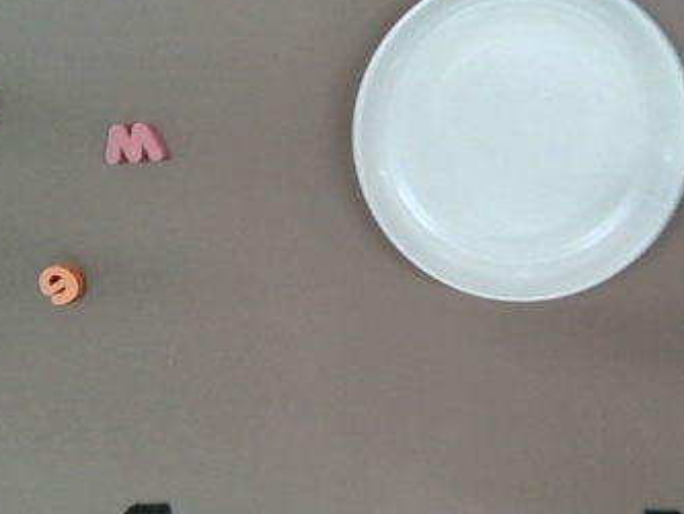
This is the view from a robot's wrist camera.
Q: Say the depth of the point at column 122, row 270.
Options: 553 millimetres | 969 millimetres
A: 553 millimetres
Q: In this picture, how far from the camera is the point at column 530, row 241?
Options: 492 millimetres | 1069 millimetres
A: 492 millimetres
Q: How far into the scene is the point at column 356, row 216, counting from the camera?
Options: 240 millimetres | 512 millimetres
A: 512 millimetres
